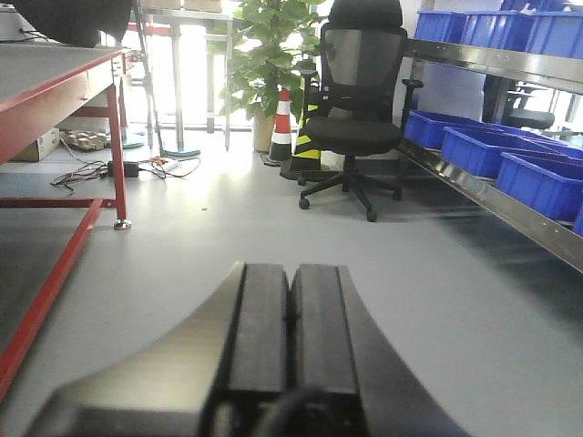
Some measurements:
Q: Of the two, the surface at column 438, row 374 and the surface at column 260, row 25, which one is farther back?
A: the surface at column 260, row 25
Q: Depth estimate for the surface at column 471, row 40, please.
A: 6.5 feet
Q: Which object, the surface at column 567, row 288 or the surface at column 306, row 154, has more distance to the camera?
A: the surface at column 306, row 154
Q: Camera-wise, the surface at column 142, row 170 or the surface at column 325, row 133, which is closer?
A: the surface at column 325, row 133
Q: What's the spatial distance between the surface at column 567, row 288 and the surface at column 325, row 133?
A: 4.0 feet
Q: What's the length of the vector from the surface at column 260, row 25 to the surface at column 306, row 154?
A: 2.9 feet
